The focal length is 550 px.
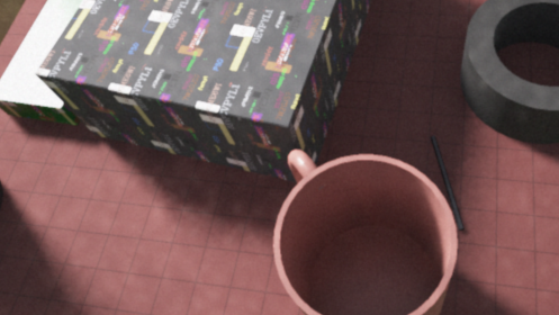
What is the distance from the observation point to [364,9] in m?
0.462

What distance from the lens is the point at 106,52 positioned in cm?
38.9

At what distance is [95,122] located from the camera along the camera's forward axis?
441mm

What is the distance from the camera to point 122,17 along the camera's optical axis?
0.401 meters

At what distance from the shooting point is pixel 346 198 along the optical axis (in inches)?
13.32

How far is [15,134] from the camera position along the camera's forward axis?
0.486 metres

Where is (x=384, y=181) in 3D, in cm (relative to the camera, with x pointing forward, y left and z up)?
(31.4, -6.1, -1.4)

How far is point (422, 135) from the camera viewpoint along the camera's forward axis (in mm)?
413

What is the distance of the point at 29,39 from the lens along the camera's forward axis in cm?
49.5

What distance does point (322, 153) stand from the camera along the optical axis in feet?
1.386
